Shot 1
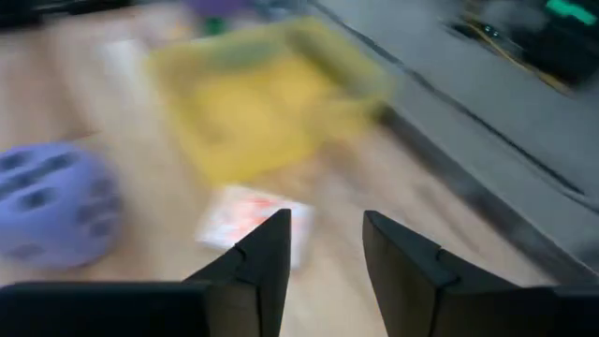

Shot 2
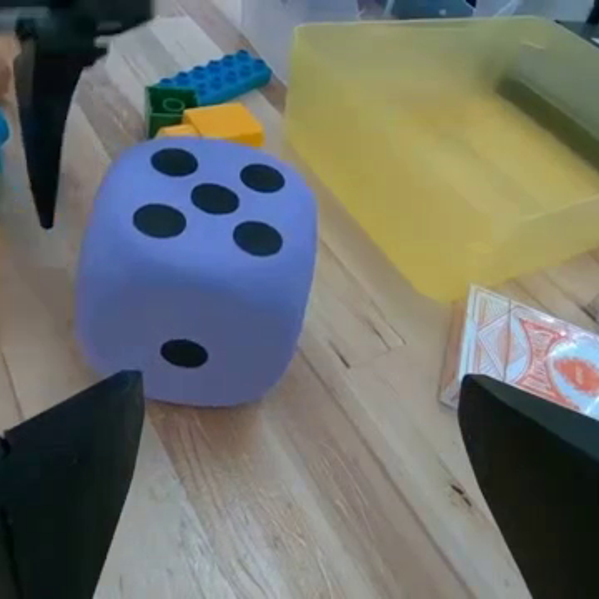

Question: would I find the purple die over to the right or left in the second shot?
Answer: left

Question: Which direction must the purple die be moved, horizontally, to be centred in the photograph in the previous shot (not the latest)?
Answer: right

